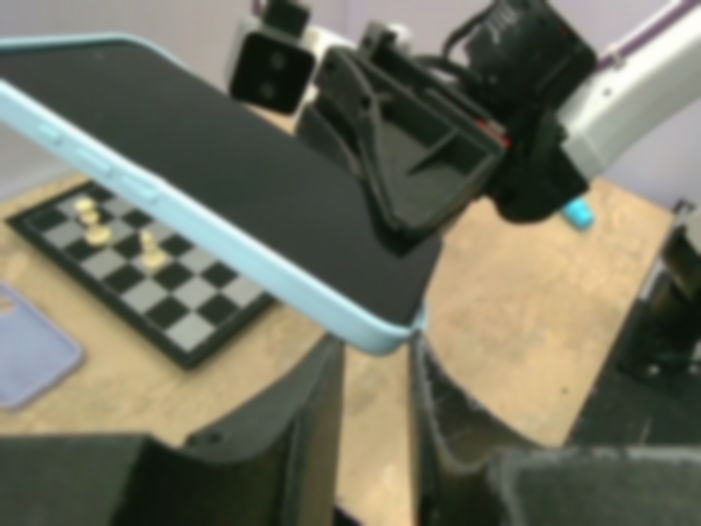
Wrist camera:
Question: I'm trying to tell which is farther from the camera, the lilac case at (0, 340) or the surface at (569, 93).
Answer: lilac case at (0, 340)

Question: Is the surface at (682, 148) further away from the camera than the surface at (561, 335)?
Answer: yes

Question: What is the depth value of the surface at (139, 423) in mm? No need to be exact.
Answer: 444

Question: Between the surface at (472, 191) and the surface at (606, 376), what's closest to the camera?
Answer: surface at (472, 191)

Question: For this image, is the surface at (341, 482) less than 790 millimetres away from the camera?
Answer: yes

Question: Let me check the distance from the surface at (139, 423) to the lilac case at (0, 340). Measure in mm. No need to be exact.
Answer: 174

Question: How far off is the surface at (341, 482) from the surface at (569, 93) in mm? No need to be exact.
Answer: 358

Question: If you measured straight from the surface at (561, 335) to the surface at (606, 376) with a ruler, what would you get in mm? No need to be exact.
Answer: 66

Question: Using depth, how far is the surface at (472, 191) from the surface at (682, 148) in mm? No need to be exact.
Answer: 666

